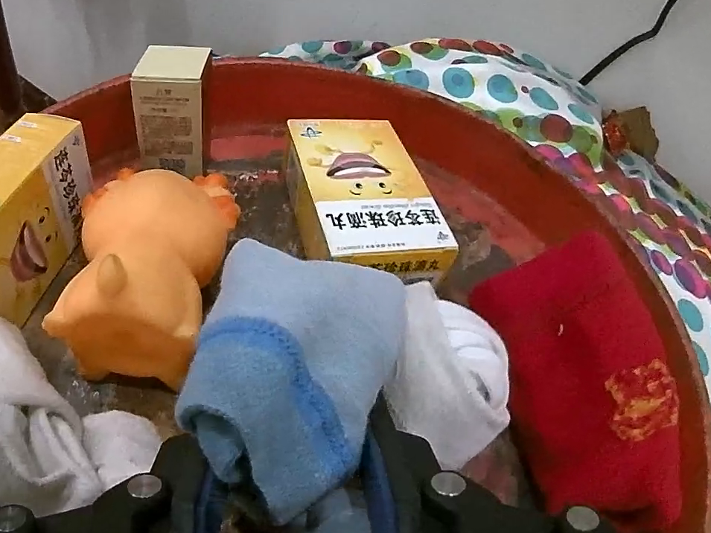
(1) is the cloth at (296, 349) thinner than 8 centimetres across
Solution: yes
(2) what depth is the cloth at (296, 349) at
Answer in cm.
Solution: about 9.3 centimetres
